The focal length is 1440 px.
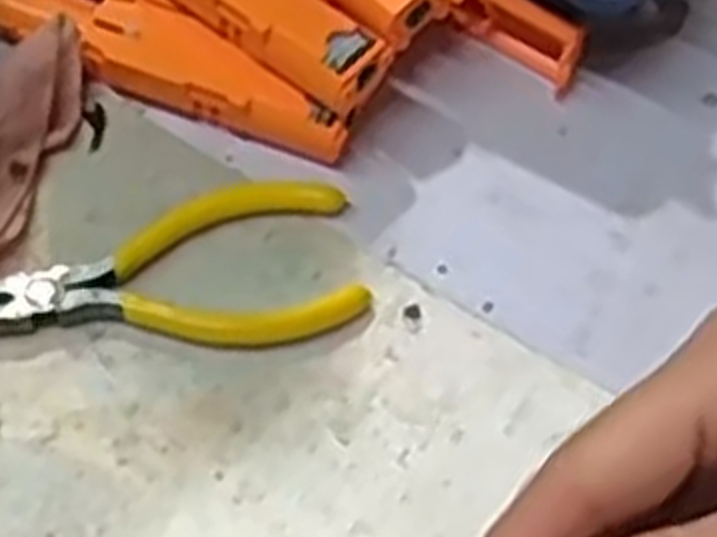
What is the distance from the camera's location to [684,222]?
1.343ft

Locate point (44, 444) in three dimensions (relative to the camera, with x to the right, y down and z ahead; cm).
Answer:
(-8.1, 4.6, 36.6)

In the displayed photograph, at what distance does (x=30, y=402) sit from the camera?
0.372 metres

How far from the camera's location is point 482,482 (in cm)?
36.7

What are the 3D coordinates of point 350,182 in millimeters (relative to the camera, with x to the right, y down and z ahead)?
(-3, -24, 411)

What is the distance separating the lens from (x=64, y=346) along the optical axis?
380 mm

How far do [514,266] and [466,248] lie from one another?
0.014m

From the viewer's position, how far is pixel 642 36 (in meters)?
0.440

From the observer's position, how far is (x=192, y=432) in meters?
0.370

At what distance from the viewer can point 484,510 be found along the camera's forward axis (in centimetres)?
36.4

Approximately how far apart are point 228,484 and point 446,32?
0.513 feet

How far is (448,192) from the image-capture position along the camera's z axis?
41.0 cm

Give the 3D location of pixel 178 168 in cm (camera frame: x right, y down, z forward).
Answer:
(-5.2, -2.9, 41.1)

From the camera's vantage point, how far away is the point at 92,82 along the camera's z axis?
1.379 feet

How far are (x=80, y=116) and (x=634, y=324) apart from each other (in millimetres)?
165

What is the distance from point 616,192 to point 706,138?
0.032 meters

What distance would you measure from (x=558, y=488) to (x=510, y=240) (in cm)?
15.6
